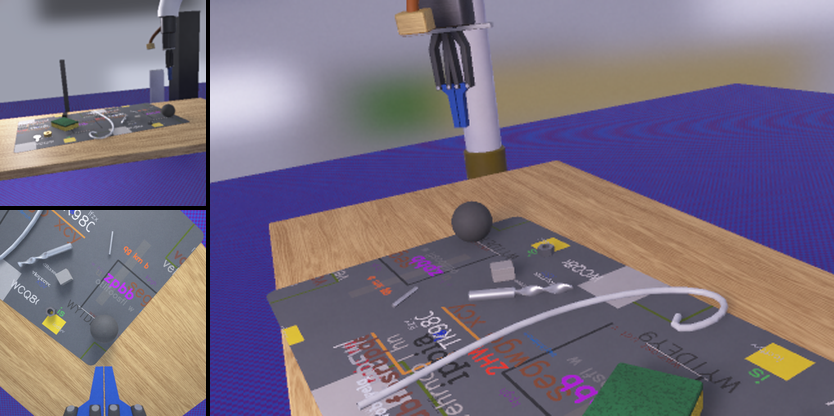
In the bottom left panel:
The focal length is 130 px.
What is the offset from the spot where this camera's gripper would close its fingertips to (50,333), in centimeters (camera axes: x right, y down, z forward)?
(-11.8, -1.4, 16.1)

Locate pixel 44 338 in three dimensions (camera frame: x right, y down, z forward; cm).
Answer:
(-13.4, 5.7, 29.8)

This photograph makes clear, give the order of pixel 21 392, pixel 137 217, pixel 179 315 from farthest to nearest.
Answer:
1. pixel 21 392
2. pixel 179 315
3. pixel 137 217

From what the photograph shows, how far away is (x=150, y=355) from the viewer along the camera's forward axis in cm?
30.1

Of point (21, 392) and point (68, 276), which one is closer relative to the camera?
point (68, 276)

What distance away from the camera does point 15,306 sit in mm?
287

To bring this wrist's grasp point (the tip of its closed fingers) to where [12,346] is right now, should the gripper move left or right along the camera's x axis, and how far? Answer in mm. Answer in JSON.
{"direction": "left", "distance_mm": 210}

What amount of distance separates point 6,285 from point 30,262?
76 millimetres

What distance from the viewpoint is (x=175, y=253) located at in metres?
0.267

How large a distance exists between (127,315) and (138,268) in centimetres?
10.2

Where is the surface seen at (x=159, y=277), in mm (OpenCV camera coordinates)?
(118, -75, 274)

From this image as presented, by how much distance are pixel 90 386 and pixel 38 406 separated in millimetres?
141

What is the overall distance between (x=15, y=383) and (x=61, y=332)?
176mm

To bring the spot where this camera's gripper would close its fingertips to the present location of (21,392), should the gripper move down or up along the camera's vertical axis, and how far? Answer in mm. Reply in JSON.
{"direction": "down", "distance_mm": 133}

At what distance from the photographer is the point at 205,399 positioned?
3.793ft

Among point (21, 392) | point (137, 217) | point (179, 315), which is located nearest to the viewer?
point (137, 217)

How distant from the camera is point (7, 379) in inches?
12.38

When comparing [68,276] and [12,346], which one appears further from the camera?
[12,346]

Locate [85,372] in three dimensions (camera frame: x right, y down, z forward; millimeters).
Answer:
(-41, 141, 309)

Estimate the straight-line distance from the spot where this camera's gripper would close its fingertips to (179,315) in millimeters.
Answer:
233

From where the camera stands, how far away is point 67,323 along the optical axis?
291mm

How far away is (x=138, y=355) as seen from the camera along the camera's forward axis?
302mm

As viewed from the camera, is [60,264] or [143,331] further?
[143,331]

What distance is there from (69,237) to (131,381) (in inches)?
13.74

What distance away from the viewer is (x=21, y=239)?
261mm

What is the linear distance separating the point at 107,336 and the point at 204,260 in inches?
9.98

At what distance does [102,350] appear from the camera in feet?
0.983
